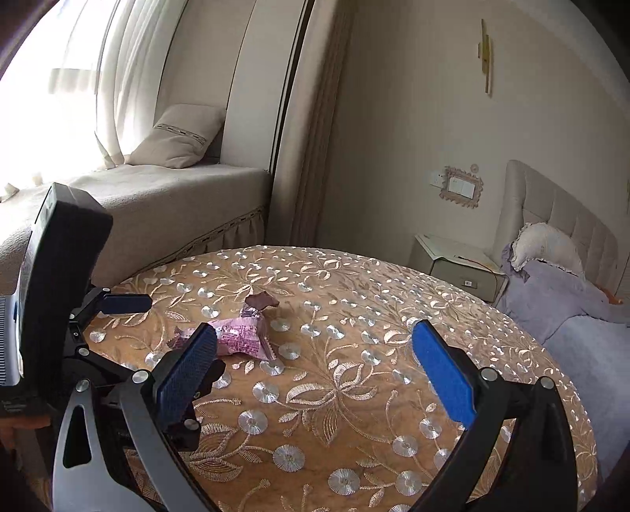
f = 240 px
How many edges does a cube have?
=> Twelve edges
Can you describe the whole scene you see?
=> I see a bedroom with a round table in front of me, covered in a gold floral cloth with a shiny pink packet on it. Behind it on the left is a cushioned window seat with a pillow and sheer curtains. On the right are a small bedside cabinet and a bed with a tufted headboard and grey-purple bedding.
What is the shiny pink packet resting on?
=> The shiny pink packet is resting on the round table covered with a gold embroidered cloth.
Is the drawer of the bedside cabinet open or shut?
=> It is shut.
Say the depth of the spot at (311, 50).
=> 63.1 cm.
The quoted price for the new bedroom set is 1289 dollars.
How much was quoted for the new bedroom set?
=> The new bedroom set was quoted at 1289 dollars.
